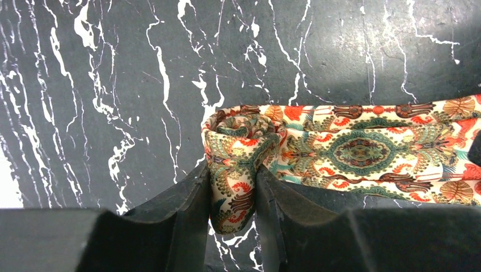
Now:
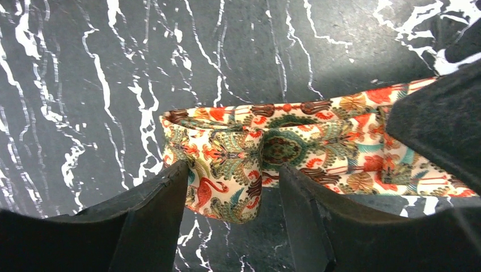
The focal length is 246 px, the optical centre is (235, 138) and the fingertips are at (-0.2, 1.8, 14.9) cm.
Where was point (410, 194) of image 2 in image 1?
out of view
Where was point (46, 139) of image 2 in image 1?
[94, 131]
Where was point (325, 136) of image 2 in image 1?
[419, 140]
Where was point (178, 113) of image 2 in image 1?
[250, 109]
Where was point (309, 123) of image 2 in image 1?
[402, 126]
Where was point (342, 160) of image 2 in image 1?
[436, 167]
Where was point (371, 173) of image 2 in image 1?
[470, 182]
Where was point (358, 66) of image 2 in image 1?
[464, 68]
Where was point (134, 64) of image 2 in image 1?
[201, 58]
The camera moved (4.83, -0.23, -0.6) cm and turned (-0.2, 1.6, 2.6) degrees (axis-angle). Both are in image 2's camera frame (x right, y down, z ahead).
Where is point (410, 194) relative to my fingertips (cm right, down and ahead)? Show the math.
Same point in image 1: out of view, so can't triangulate
Estimated depth: about 13.8 cm
Right of the camera: about 10.0 cm
Down from the camera: about 3.2 cm
From the fingertips = (right, down, depth) - fingertips = (10.0, 3.2, 13.8) - (-0.2, 1.8, 14.9) = (10.2, 1.4, -1.1) cm
Between the fingers? no
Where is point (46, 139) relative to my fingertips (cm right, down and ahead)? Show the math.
Same point in image 1: (94, 131)
Lens distortion: small
Corrected for the turn = (94, 131) rotated by (0.2, -1.6, -2.6) degrees = (85, 137)
Disparity in x = 85 - 46 = 39 px
Pixels from centre = 85 - 235 = -150 px
Depth = (focal length * move right - pixels from centre * move ahead) / disparity = (246 * 4.83 - (-150) * (-0.6)) / 39 = (1188.18 - 90) / 39 = 1098.18 / 39 = 28.2 cm
Right of the camera: about -22.0 cm
Down from the camera: about 0.2 cm
From the fingertips = (right, down, depth) - fingertips = (-22.0, 0.2, 28.2) - (-0.2, 1.8, 14.9) = (-21.8, -1.6, 13.3) cm
Between the fingers? no
